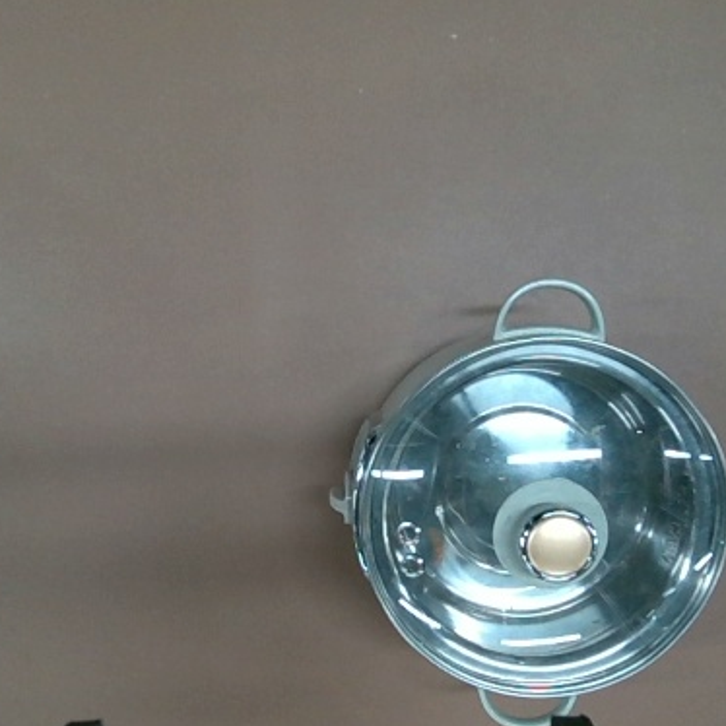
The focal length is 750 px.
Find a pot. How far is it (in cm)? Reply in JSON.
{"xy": [548, 532], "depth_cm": 43.8}
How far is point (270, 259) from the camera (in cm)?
59.9
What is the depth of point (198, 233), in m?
0.597
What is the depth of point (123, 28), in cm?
57.6
